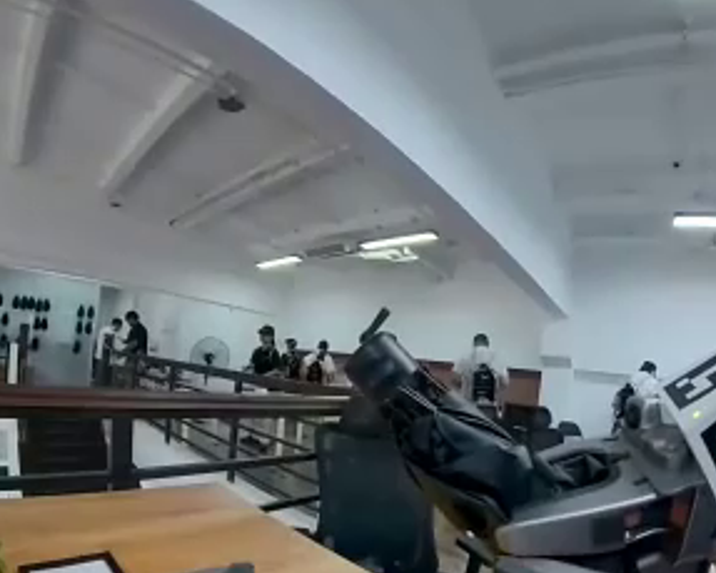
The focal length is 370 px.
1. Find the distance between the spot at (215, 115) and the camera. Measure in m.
3.63 m
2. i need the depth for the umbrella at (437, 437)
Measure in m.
0.21 m
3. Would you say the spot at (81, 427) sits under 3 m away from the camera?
No
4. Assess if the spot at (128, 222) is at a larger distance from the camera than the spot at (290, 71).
Yes
